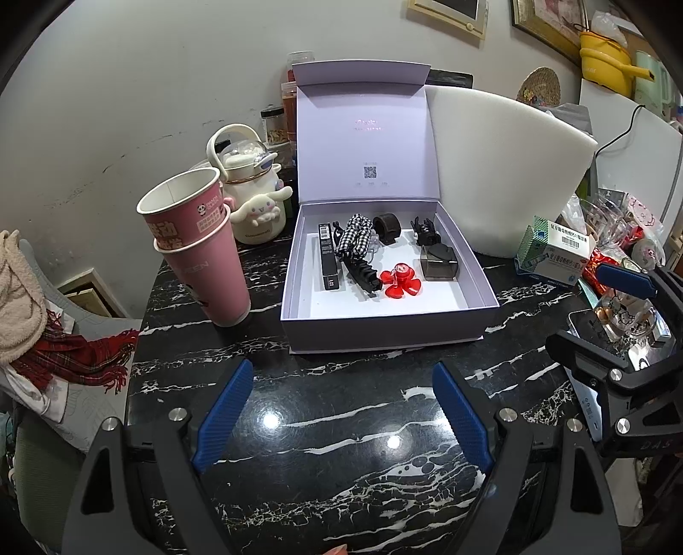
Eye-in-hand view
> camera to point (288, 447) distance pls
20.7 centimeters
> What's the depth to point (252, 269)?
37.8 centimeters
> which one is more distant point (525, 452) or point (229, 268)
point (229, 268)
